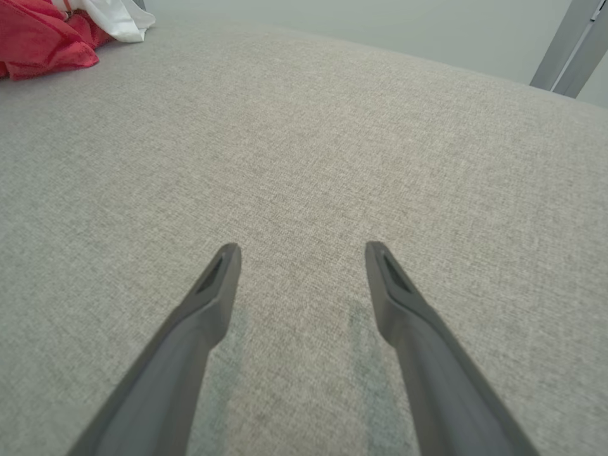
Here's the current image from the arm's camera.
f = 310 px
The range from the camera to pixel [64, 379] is 0.12 m.
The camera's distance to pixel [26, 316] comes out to 0.13 m.
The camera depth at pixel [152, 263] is 0.14 m.
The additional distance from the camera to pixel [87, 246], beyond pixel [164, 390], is 0.09 m.
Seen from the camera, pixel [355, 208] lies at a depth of 0.16 m.
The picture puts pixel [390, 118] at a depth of 0.22 m.
